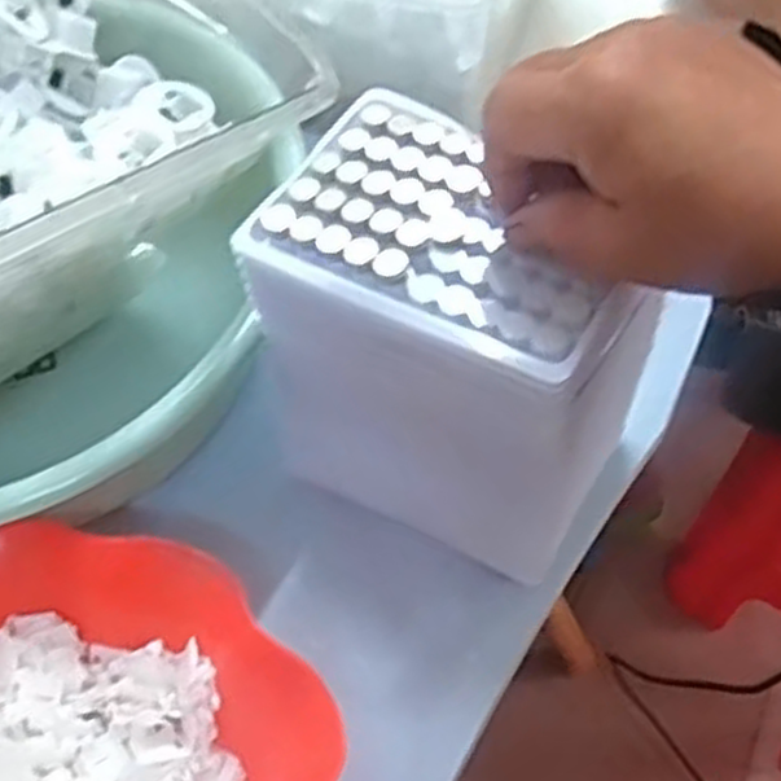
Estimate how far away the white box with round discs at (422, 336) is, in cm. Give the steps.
Opposite edges: (234, 235), (618, 443)
Real span ≈ 17.4 cm
Span in pixels = √((618 - 234)² + (443 - 235)²) = 437 px
Focal length ≈ 990 px
Depth = focal length · real span / span in pixels = 990 · 17.4 / 437 = 39.4 cm
